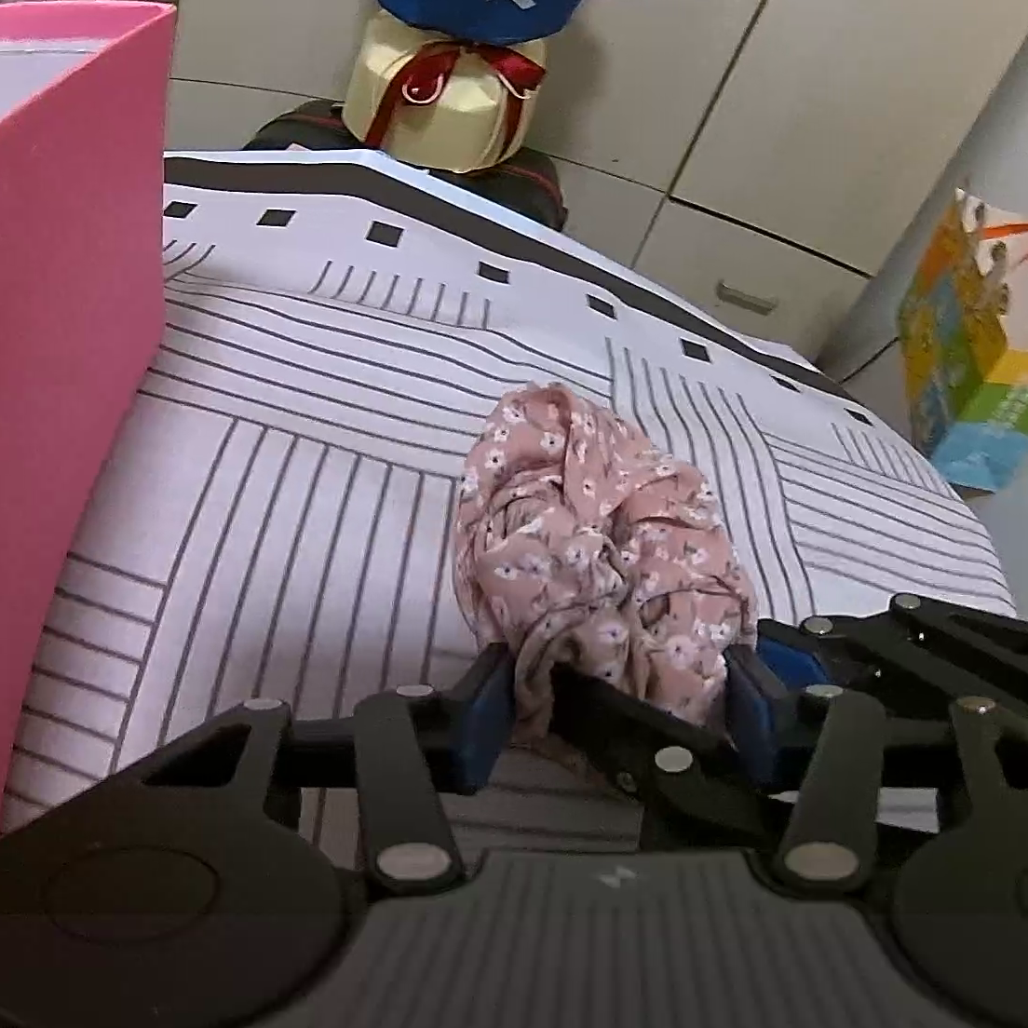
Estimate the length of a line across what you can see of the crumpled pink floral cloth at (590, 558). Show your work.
Physical size ~ 6.4 cm
Opposite edges: (454, 570), (733, 546)
Size in the image = sqrt((733 - 454)**2 + (570 - 546)**2) = 280 px
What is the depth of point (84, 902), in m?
0.043
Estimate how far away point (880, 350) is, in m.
0.942
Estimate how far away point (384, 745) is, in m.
0.084
